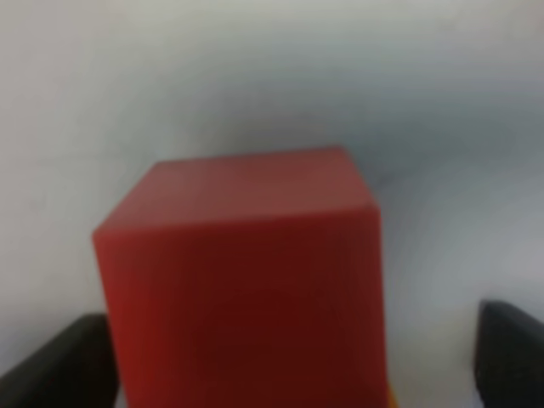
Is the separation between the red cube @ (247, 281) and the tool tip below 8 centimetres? Yes.
